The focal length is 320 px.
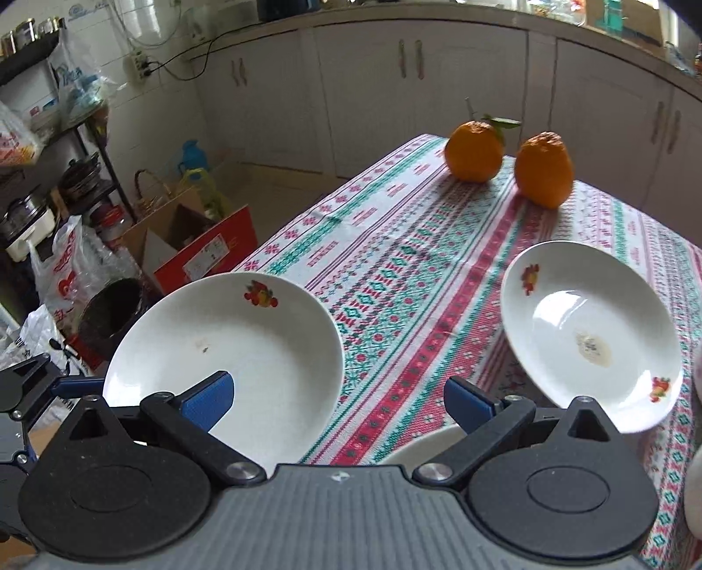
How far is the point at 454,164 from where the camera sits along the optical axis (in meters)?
0.372

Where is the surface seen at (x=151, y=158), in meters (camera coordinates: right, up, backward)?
(-0.974, 0.735, -1.371)

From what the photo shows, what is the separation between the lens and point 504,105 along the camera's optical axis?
77.4cm

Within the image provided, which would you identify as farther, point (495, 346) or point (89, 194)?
point (89, 194)

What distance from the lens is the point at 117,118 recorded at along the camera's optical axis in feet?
3.682

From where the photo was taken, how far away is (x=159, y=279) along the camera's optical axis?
0.699 meters

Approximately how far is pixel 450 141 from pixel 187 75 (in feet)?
5.450

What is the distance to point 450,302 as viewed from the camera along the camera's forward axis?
257mm

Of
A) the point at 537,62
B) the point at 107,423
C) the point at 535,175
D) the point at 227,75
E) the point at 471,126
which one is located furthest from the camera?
the point at 227,75

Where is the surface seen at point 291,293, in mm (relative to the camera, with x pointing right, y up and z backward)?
(-37, 6, -245)

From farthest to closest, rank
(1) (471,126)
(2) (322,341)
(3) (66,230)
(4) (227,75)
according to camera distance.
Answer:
(4) (227,75)
(3) (66,230)
(1) (471,126)
(2) (322,341)

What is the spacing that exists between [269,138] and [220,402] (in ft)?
5.202

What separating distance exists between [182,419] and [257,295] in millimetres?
188

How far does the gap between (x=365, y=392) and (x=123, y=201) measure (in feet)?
4.433

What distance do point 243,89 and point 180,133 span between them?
44.6 cm

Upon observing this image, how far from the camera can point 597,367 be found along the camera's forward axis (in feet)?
0.640

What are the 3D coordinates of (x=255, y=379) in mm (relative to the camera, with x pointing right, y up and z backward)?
(-61, -56, -226)

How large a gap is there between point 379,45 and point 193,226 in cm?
88.2

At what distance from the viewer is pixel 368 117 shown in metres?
1.083

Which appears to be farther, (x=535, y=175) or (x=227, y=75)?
(x=227, y=75)

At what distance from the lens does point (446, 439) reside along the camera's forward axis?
6.17 inches

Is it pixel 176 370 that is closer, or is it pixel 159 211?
pixel 176 370

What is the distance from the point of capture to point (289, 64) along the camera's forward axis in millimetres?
1061
